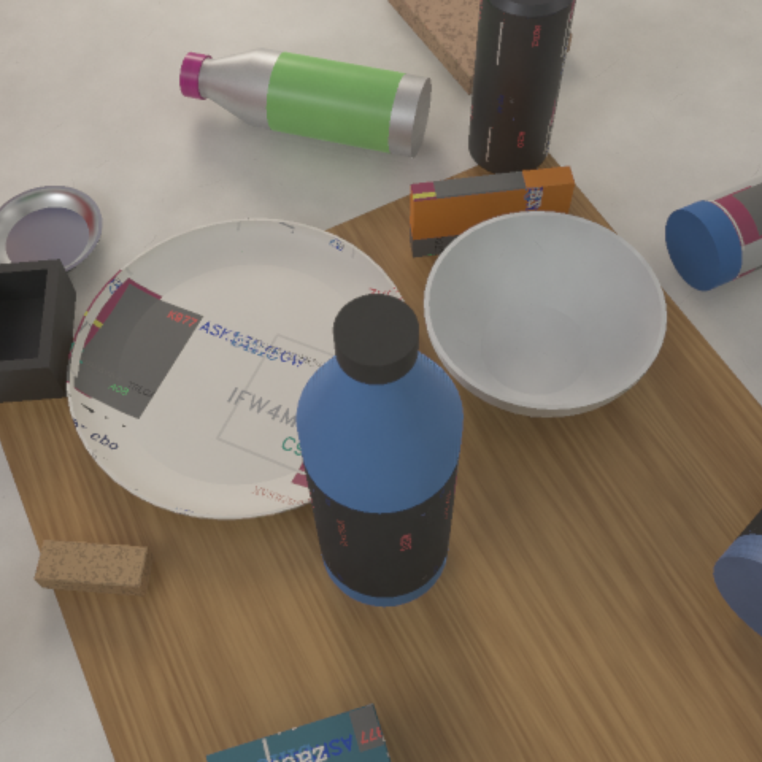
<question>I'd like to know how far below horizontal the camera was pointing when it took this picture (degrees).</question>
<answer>60 degrees</answer>
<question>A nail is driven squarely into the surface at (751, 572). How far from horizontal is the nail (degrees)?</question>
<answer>0 degrees</answer>
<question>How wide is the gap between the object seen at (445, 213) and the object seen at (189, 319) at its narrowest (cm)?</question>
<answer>3 centimeters</answer>
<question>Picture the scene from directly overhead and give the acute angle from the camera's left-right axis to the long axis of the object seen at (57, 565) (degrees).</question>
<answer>4 degrees</answer>
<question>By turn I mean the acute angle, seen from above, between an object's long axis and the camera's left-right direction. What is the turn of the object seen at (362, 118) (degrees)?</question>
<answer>16 degrees</answer>
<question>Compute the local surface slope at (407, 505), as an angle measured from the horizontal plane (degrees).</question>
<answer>90 degrees</answer>
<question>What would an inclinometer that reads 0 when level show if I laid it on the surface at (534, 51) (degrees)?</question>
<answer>90 degrees</answer>
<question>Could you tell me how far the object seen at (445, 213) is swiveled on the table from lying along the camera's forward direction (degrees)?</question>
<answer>85 degrees</answer>
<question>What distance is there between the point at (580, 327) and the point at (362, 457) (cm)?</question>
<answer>25 centimeters</answer>
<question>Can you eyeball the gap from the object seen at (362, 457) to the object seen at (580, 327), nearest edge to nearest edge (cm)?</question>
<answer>5 centimeters</answer>
